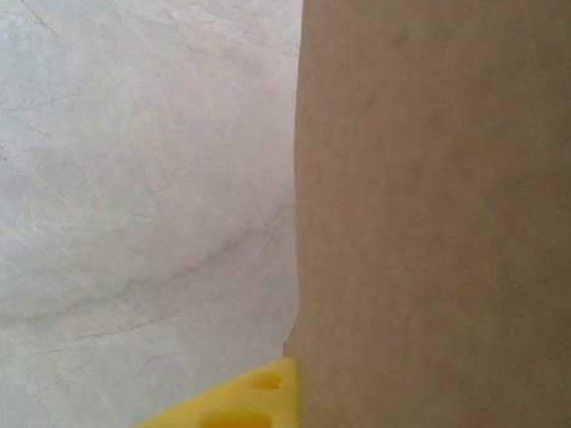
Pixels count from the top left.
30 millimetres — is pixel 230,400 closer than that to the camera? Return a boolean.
false

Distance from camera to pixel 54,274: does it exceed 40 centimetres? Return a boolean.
false

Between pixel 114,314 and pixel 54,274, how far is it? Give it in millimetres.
Looks like 28 millimetres.

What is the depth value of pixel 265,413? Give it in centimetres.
About 7 centimetres from the camera.

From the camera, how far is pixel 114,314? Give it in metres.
Looks like 0.20 metres.

